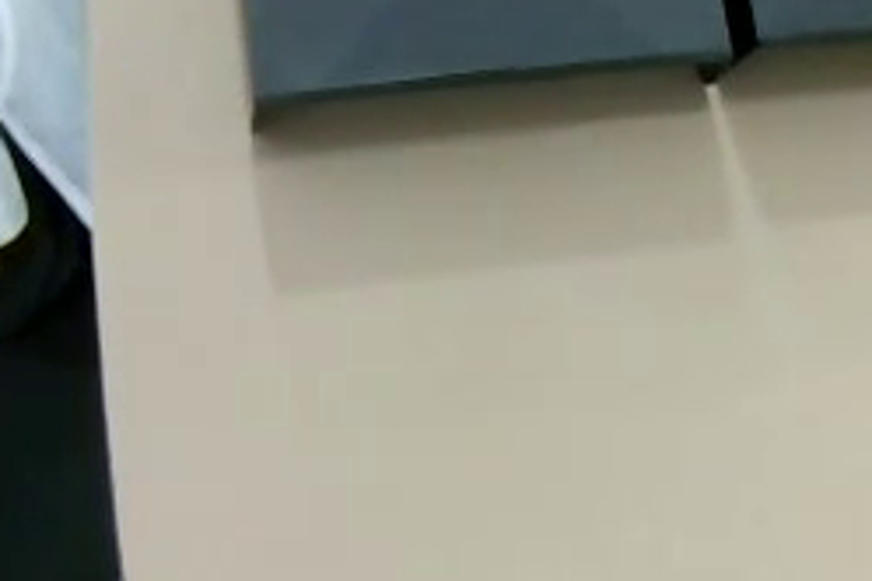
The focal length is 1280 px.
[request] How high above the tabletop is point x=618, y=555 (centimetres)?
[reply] Its height is 0.0 cm.
